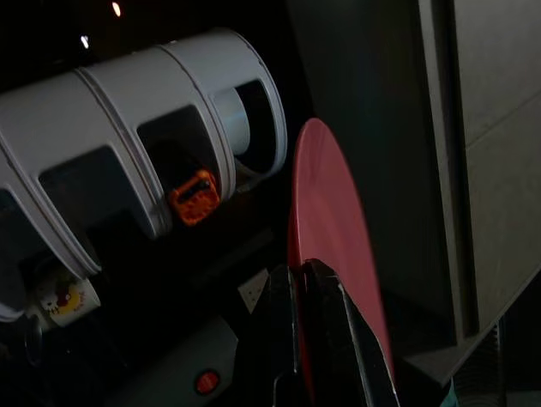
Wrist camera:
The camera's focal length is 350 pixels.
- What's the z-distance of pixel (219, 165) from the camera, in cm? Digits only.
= 34.2
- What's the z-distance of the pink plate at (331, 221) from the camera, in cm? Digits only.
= 21.8
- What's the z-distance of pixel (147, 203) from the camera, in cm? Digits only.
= 31.2
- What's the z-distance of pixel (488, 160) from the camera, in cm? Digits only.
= 50.9
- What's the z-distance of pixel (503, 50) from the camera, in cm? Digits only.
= 46.2
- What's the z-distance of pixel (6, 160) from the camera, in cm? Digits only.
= 25.4
